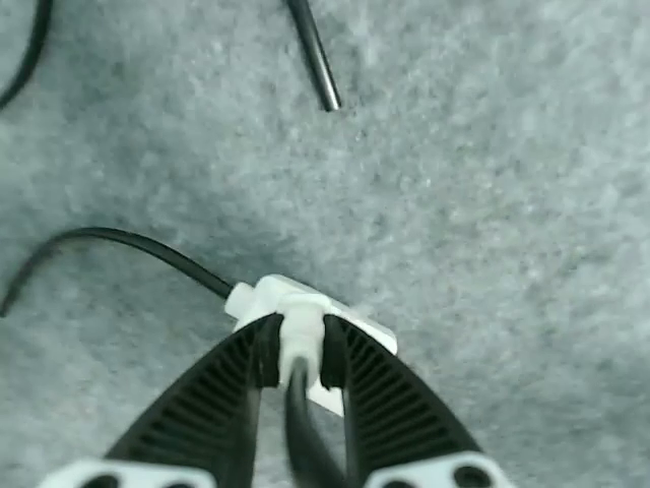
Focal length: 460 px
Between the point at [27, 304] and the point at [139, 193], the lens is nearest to the point at [139, 193].
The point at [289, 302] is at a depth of 13 centimeters.
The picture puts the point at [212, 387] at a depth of 10 centimeters.
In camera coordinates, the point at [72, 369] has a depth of 19 centimeters.
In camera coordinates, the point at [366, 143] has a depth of 14 centimeters.
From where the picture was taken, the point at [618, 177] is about 12 centimeters away.
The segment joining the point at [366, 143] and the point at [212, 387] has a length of 8 centimeters.
